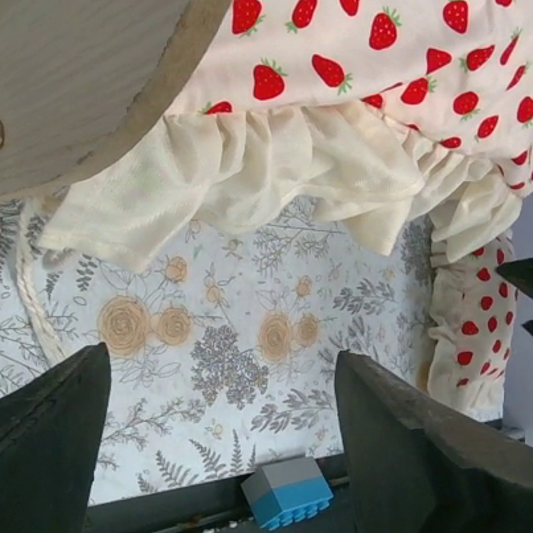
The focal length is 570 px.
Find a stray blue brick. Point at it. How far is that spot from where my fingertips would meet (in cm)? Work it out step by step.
Where the fingertips would meet: pixel (223, 364), depth ≈ 14.9 cm
Stray blue brick: pixel (288, 492), depth ≈ 45.1 cm
Ahead = object depth − fingertip depth = 45.1 − 14.9 = 30.2 cm
Right of the fingertips ≈ 4.8 cm
Down from the fingertips ≈ 14.0 cm
Straight-line distance = √(ahead² + right² + down²) = √(30.2² + 4.8² + 14.0²) = 33.6 cm
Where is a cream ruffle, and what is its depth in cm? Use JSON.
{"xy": [218, 167], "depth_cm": 25.3}
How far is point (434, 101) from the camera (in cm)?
33.1
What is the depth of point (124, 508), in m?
0.378
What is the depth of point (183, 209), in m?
0.252
